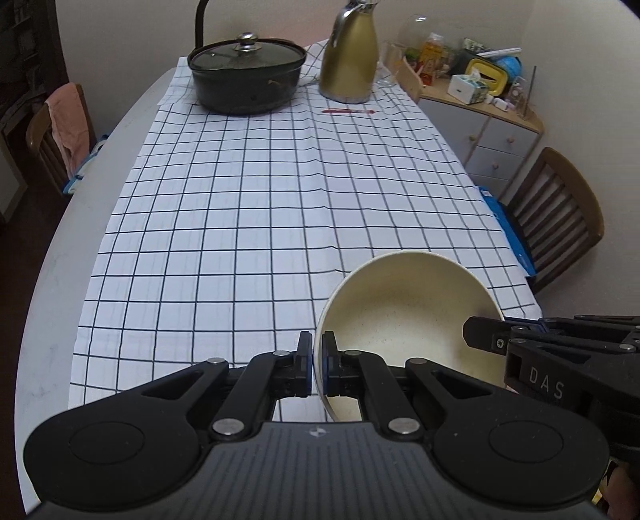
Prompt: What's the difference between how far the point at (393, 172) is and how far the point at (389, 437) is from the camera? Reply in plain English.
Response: Close to 46.6 cm.

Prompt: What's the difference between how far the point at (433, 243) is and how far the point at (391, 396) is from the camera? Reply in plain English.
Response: Close to 36.5 cm.

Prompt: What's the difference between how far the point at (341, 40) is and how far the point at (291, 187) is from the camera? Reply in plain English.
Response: Close to 7.1 cm.

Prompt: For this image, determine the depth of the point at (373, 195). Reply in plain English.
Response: That's 47.9 cm.

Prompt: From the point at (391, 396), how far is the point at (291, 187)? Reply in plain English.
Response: Close to 42.9 cm.

